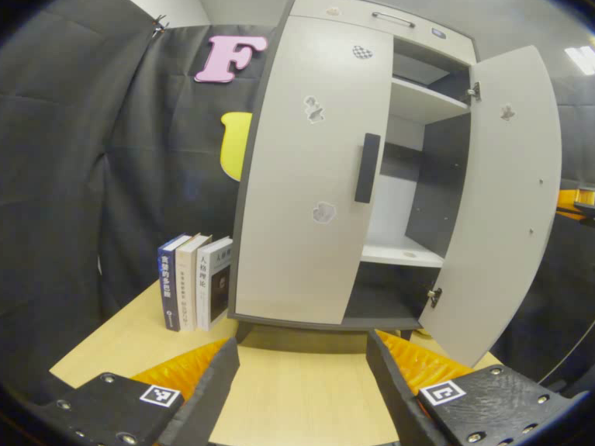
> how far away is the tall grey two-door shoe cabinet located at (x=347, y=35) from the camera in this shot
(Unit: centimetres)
41.2 centimetres
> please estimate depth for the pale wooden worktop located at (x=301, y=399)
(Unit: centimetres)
43.2 centimetres
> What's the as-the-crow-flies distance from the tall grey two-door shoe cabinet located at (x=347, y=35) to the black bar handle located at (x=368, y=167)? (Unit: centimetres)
38.2 centimetres
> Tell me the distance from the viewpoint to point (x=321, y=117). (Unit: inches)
18.2 inches
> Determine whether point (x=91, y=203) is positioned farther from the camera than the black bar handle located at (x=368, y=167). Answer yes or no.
yes
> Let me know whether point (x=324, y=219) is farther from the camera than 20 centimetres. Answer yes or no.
yes
